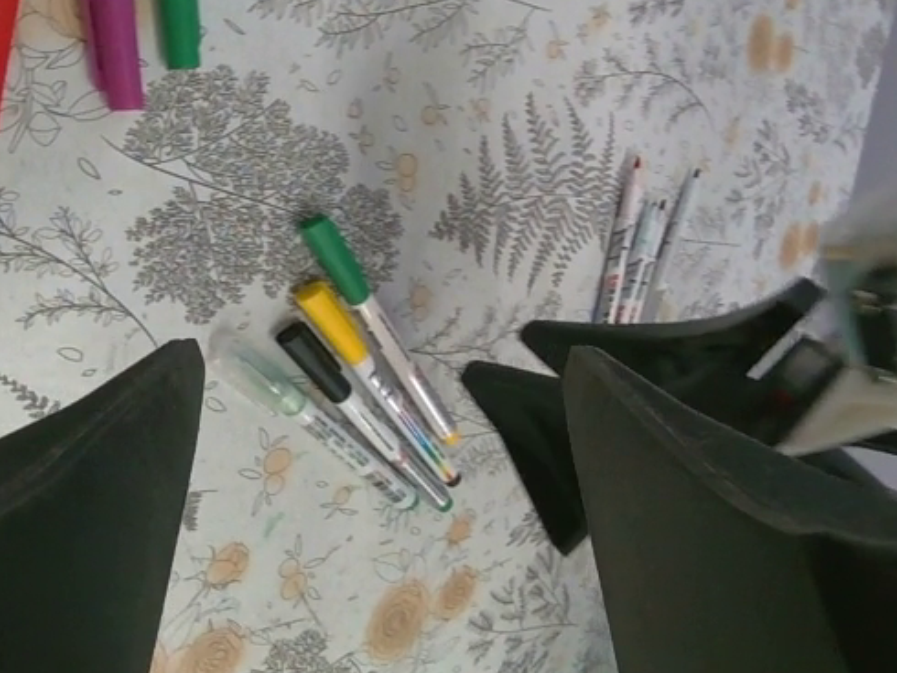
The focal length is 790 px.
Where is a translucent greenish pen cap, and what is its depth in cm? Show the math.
Pixel: (237, 361)
Edge pixels: (209, 343), (301, 410)
Apparent size = sqrt((301 - 209)**2 + (410 - 343)**2) = 114 px
True size ~ 4.5 cm
Depth = focal length * true size / apparent size = 790 * 4.5 / 114 = 31.2 cm
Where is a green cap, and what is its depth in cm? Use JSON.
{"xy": [323, 236], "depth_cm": 29.8}
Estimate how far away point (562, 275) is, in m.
0.425
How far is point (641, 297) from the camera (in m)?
0.468
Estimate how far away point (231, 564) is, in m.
0.308
